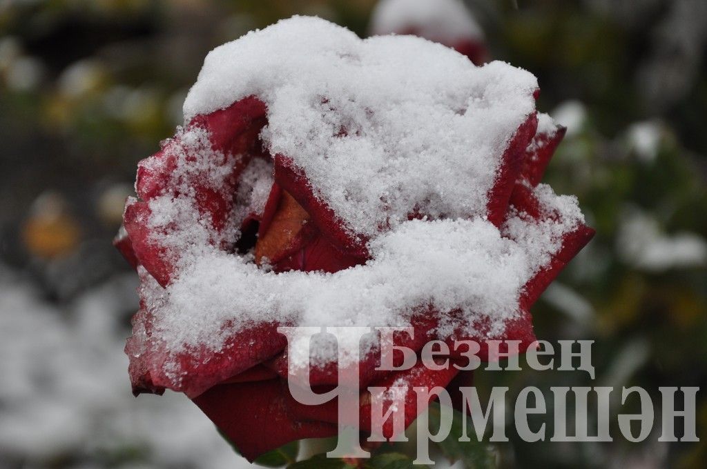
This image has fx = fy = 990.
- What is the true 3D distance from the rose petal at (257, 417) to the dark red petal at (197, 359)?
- 0.018 m
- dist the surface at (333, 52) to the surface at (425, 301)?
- 0.053 m
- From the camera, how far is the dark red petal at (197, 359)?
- 0.164 m
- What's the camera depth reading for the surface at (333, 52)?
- 0.188 m
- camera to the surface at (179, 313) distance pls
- 0.168 m
